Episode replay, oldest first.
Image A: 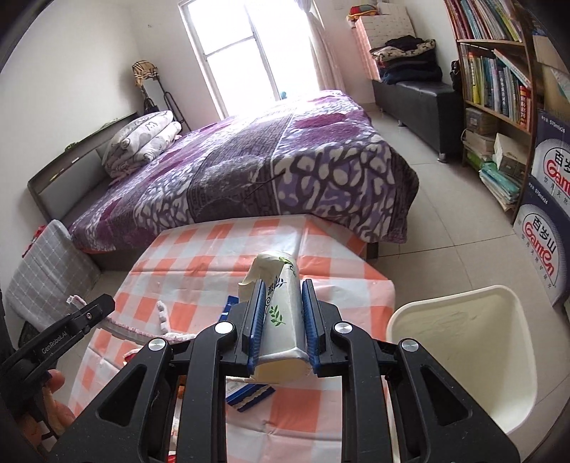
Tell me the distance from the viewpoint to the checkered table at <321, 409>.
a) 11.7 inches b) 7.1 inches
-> b
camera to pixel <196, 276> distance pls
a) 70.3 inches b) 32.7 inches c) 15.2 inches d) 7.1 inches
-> c
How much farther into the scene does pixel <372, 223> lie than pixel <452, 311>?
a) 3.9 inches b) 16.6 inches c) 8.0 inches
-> c
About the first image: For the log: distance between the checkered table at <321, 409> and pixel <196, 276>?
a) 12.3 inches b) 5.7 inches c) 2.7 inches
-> a
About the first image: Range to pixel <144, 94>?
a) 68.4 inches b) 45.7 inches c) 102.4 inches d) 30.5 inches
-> a
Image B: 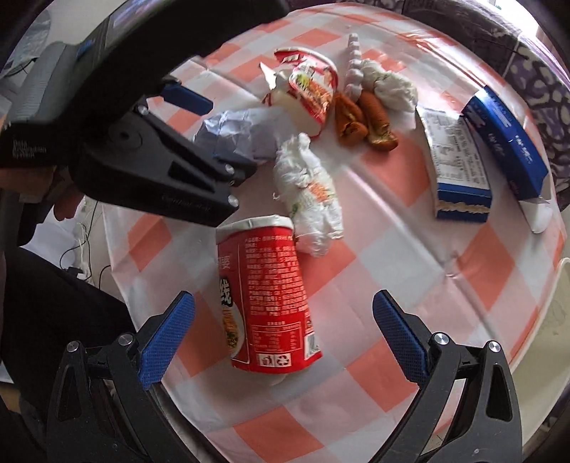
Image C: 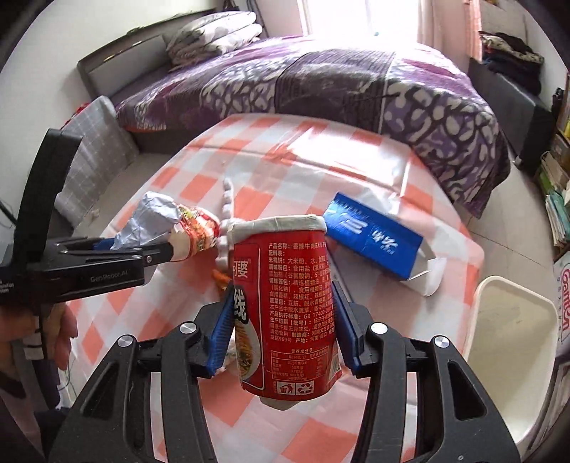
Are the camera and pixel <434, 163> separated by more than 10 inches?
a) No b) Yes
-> b
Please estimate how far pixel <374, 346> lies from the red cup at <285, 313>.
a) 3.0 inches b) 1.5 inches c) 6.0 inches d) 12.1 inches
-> b
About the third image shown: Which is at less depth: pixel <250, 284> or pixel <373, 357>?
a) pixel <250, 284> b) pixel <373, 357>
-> b
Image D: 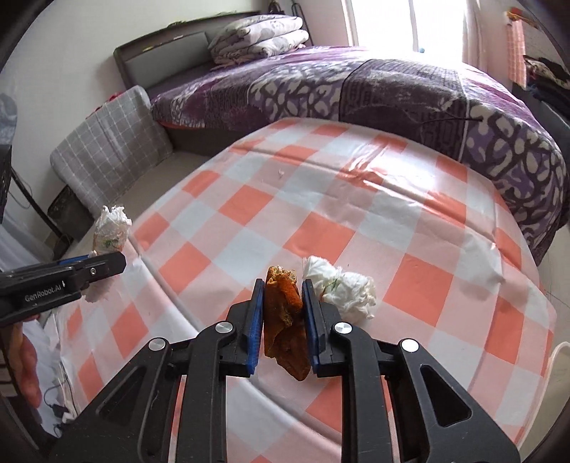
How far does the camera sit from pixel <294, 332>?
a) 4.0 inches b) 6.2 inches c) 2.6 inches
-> a
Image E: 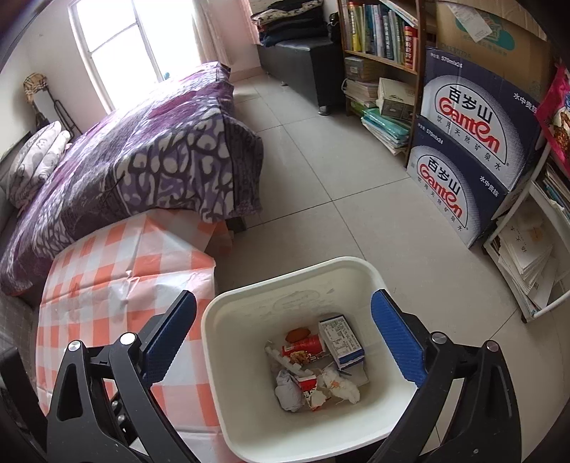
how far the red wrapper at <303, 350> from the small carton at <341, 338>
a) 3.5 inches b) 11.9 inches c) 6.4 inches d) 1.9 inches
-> a
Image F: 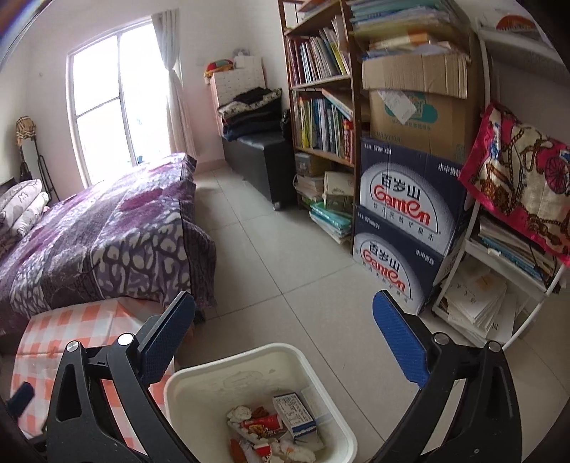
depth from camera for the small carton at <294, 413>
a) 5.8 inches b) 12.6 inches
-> b
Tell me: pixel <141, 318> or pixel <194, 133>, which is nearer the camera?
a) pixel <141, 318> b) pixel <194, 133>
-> a
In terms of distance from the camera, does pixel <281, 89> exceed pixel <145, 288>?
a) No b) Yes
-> b
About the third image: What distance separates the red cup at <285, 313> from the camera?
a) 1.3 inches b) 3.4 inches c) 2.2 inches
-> b
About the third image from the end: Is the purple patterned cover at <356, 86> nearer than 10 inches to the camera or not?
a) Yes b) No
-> b
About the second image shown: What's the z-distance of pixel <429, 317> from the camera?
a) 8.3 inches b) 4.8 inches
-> b
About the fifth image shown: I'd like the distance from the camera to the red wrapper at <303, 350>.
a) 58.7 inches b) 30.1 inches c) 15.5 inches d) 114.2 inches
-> c
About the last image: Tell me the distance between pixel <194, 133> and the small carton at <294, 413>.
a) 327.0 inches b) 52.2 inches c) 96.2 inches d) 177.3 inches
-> c
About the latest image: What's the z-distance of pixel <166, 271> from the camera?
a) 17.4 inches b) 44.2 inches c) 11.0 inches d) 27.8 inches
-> a
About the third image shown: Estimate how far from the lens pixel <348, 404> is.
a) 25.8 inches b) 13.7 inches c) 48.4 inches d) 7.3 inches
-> d
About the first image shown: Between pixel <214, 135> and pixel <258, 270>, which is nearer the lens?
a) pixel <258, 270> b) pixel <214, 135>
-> a
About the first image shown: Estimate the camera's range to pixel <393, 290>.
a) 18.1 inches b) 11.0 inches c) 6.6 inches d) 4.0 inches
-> b
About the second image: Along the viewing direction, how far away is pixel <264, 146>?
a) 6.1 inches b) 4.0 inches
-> a
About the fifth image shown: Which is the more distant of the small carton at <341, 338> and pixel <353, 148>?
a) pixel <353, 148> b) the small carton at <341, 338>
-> a
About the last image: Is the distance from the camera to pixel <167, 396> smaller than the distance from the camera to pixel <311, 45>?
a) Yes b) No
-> a
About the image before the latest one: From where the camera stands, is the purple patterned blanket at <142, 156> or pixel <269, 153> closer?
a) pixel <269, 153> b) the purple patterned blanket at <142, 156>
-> b
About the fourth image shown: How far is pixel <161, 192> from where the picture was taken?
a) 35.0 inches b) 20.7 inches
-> a
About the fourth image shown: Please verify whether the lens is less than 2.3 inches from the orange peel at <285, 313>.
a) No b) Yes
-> a
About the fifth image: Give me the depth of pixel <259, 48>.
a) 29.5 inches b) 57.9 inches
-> b
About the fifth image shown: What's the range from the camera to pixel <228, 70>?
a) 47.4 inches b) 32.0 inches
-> a
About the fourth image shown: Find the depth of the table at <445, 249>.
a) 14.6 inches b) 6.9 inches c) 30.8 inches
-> b
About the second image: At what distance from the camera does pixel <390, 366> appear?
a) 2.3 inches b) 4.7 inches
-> b
